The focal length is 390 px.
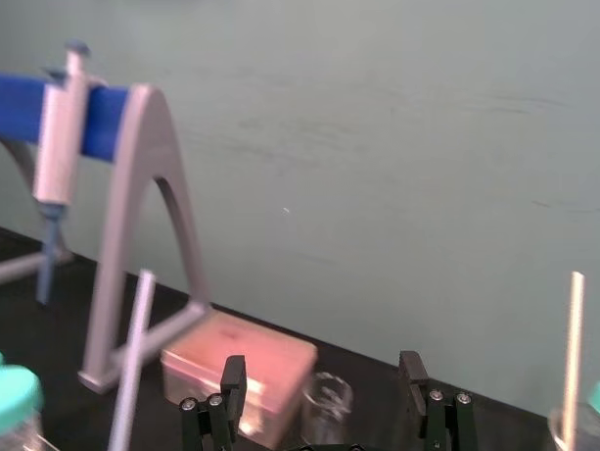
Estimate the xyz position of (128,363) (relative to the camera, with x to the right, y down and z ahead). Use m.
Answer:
(-0.097, 0.078, 0.216)

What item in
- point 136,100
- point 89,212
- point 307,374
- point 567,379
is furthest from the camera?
point 89,212

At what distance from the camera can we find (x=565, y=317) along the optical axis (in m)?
0.604

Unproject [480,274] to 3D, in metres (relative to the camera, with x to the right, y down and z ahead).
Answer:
(0.300, 0.081, 0.638)

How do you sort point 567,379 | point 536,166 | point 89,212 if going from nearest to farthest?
point 567,379, point 536,166, point 89,212

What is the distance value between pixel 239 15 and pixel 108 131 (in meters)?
0.441

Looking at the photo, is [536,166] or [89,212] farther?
[89,212]

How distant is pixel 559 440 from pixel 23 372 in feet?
1.039

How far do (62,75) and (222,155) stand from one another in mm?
445

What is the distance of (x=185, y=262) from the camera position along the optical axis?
0.445 metres

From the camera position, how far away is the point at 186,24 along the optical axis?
0.731 metres

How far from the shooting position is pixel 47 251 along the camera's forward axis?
14.42 inches

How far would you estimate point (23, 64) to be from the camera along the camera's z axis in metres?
0.937

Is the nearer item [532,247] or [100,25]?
[532,247]

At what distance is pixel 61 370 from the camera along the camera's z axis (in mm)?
376

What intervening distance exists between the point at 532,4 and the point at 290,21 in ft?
1.181

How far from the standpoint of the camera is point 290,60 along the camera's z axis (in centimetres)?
67.0

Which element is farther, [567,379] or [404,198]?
[404,198]

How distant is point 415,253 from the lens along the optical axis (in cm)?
67.4

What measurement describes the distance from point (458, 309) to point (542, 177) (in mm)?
253

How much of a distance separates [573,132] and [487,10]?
0.689 feet

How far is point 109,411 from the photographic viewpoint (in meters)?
0.335

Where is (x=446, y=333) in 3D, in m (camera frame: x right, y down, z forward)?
(0.264, 0.195, 0.689)
